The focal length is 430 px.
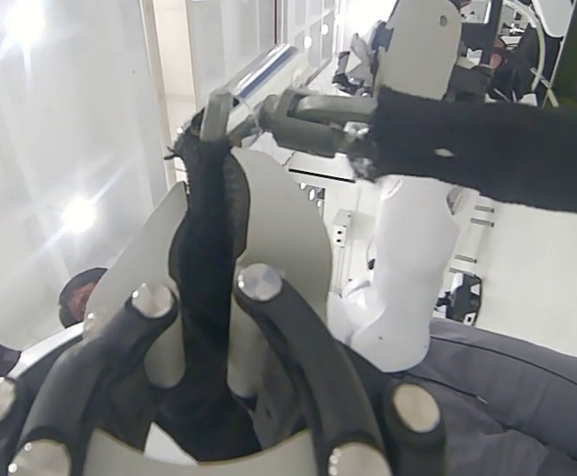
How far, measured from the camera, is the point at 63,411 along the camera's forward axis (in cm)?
6.2

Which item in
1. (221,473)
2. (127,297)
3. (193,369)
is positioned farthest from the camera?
(193,369)

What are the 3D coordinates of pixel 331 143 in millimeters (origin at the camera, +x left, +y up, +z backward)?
(-11, 24, -110)

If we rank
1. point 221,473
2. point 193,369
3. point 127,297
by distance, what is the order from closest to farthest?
point 221,473 → point 127,297 → point 193,369

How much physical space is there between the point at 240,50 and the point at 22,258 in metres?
4.325

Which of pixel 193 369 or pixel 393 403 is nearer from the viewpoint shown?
pixel 393 403

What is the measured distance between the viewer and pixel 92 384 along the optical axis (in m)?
0.068

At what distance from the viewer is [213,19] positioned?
5.635 m

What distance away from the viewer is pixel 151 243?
4.10 inches

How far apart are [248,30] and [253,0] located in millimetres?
484

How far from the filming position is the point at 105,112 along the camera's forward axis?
15.419 ft

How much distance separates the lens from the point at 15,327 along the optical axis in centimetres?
421.1

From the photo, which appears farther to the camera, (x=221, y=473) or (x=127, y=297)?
(x=127, y=297)

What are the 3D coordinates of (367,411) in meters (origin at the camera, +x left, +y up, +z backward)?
(-0.012, -0.026, -0.070)

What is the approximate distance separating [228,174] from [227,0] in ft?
21.926

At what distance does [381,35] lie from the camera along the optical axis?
0.643 feet

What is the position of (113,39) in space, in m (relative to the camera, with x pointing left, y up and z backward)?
(2.043, 2.366, -4.563)

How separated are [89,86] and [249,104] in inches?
202.54

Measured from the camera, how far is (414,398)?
0.078m

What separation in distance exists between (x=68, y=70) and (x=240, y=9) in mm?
3024

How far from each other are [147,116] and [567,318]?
4.732 m

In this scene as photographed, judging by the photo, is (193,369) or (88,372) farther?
(193,369)

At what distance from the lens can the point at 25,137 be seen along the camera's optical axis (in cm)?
390.7
